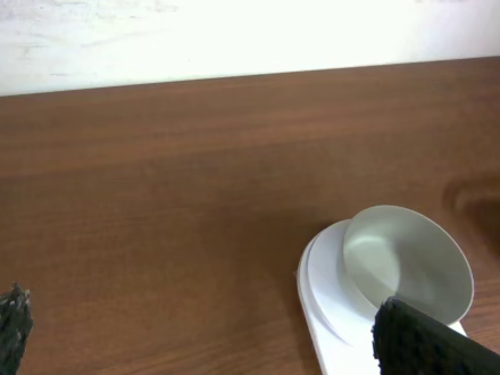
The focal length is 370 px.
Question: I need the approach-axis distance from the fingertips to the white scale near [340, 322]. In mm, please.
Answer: Roughly 185 millimetres ahead of the tips.

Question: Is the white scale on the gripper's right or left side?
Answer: Easy: right.

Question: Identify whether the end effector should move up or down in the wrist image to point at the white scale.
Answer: Down.

